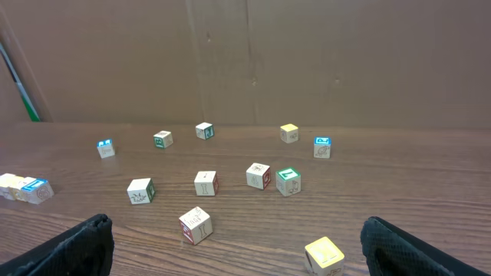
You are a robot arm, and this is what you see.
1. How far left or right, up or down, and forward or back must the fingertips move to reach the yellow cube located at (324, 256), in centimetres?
right: 8.2 / down: 14.4 / forward: 10.7
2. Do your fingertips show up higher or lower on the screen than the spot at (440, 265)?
higher
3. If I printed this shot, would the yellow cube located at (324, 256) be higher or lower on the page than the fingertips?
lower
